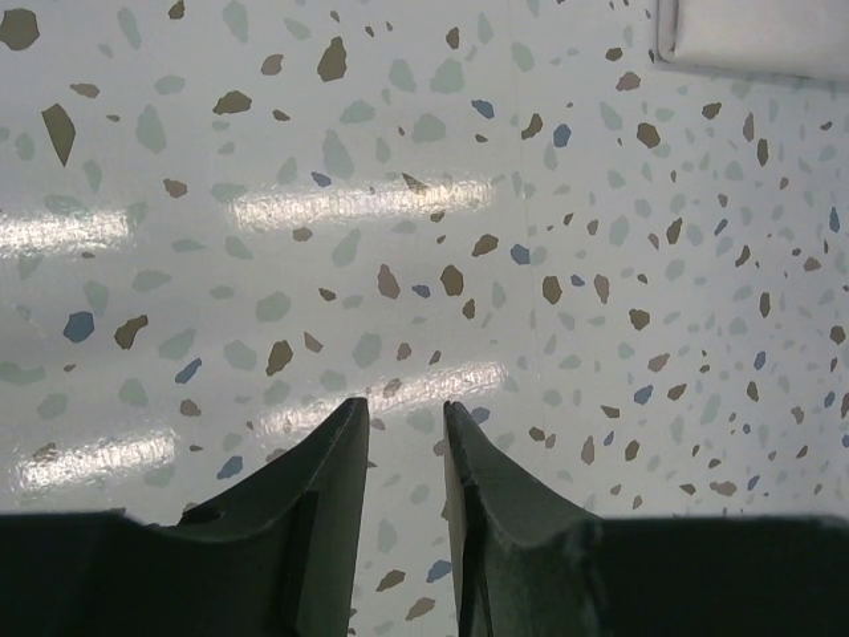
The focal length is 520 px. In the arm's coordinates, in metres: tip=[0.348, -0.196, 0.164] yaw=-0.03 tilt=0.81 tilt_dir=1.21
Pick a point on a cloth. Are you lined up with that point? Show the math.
Cloth: at (774, 36)
Where the gripper would land if lowered straight down: (325, 343)
Error right in the picture ≈ 0.301 m
Error up in the picture ≈ 0.203 m
Picture right, in the arm's axes = (cos(yaw), sin(yaw)) = (cos(-0.03), sin(-0.03)) = (1.000, -0.030)
Picture up, in the arm's axes = (-sin(yaw), cos(yaw)) = (0.030, 1.000)
Move = error right · picture right + error up · picture up = 0.301 · (1.000, -0.030) + 0.203 · (0.030, 1.000) = (0.307, 0.194) m
Target = tip + move = (0.348, -0.196) + (0.307, 0.194) = (0.655, -0.002) m
Length of the move = √(0.307² + 0.194²) = 0.363 m
Lined up (within 0.02 m)? 0.363 ≥ 0.02, so no
